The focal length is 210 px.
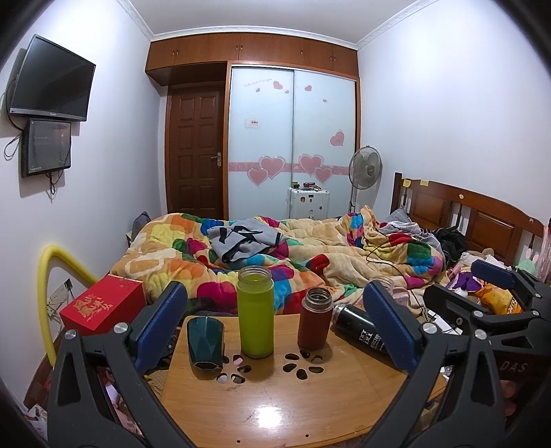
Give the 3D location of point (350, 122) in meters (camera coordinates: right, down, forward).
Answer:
(0.890, -1.213, 2.247)

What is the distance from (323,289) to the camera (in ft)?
1.237

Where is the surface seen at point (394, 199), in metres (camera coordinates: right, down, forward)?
(1.070, -0.215, 1.707)

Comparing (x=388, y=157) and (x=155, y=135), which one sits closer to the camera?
(x=388, y=157)

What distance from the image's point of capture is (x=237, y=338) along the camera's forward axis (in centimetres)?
40.3

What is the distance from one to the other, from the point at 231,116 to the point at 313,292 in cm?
220.6

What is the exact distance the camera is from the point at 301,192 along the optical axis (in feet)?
6.372

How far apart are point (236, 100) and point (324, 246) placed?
190.3 centimetres

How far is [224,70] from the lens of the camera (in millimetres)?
2038

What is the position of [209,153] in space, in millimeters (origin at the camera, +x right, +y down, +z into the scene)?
(-913, -944, 2691)

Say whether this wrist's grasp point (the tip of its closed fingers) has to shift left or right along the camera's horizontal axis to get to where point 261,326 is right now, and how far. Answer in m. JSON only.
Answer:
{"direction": "left", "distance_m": 0.024}

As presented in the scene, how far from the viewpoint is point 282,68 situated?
193.7 cm

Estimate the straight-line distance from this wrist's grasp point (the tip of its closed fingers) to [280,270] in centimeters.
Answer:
63.4

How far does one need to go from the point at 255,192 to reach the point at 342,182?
3.389 ft

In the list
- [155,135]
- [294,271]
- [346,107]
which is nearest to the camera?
[294,271]

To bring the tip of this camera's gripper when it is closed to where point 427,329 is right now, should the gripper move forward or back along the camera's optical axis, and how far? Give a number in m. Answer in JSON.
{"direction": "back", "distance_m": 0.064}

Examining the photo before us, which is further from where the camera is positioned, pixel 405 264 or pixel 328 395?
pixel 405 264

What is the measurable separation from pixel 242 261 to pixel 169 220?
1.832 feet

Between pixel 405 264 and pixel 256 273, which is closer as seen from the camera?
pixel 256 273

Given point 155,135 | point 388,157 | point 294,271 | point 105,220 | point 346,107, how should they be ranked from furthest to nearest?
point 155,135, point 346,107, point 388,157, point 105,220, point 294,271

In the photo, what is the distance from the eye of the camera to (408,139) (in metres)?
1.486

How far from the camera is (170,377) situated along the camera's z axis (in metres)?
0.273

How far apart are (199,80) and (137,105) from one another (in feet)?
3.264

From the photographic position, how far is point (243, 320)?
1.084 ft

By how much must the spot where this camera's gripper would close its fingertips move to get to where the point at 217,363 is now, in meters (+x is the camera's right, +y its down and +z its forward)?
(-0.102, 0.207, 0.168)

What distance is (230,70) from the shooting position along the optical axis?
1.851 meters

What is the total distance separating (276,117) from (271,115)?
5.3 centimetres
